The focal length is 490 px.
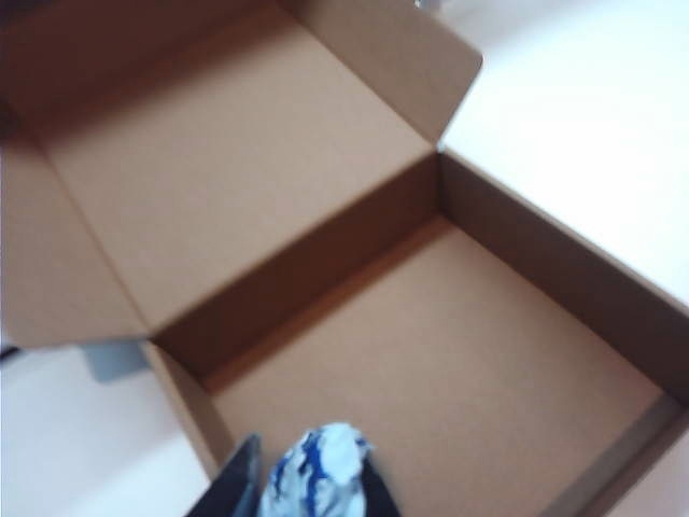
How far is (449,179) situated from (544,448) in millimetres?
167

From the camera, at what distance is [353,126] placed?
0.321 meters

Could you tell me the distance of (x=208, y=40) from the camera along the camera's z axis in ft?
1.177

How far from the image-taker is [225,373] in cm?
30.4

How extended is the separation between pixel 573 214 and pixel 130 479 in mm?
319

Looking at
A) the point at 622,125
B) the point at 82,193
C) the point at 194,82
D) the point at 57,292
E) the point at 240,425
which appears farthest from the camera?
the point at 622,125

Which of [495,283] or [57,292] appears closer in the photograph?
[57,292]

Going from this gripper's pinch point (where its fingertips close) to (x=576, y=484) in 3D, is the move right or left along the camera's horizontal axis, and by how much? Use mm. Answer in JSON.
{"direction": "right", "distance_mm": 118}

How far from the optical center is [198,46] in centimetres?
35.6

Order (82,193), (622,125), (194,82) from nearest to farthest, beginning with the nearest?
(82,193) → (194,82) → (622,125)

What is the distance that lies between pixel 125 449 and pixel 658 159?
39.8 cm

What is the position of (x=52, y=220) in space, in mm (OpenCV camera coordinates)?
(-172, -23, 281)

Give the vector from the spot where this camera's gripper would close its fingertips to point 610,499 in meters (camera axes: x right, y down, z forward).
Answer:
(0.119, 0.064, 0.114)

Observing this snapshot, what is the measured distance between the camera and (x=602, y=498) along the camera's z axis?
22.6 cm

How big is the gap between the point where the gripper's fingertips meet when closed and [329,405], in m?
0.193

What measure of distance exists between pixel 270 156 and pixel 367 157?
0.204ft

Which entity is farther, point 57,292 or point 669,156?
point 669,156

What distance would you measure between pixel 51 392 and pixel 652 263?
38.8 cm

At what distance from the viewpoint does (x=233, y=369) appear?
1.001 feet

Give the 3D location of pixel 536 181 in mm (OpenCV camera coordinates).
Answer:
(133, -57, 355)

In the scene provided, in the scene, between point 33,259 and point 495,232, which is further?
point 495,232

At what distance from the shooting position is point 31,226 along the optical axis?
271 millimetres

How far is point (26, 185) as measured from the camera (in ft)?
0.950

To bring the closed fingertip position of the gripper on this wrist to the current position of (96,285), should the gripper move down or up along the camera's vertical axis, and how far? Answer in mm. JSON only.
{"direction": "up", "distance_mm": 24}

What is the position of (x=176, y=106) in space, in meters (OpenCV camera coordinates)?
(-0.120, -0.104, 0.333)

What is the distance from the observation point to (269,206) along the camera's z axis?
0.295 meters

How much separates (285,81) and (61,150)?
15.4cm
